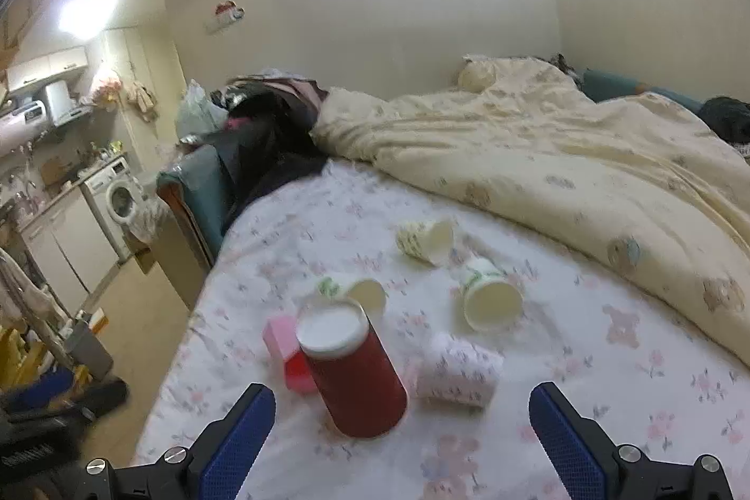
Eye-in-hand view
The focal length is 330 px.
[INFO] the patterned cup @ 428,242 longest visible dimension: 3.5 inches
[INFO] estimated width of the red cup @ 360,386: 2.5 inches
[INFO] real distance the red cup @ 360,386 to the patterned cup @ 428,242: 10.7 inches
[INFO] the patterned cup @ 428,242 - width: 2.3 inches
